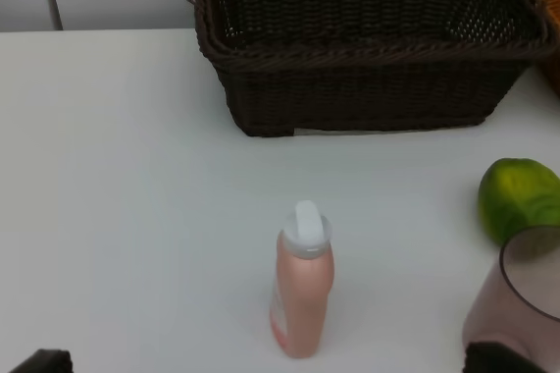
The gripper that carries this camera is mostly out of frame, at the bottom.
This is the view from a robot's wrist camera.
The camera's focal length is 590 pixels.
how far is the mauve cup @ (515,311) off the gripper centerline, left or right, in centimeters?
right 14.4 centimeters

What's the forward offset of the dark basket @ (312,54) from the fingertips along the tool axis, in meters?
about 0.361 meters

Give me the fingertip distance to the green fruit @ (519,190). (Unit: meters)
about 0.370 meters

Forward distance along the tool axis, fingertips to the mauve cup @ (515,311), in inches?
about 7.3 inches

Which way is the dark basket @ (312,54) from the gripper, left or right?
right

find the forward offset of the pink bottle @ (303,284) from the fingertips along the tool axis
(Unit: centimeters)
about 19.7 centimeters

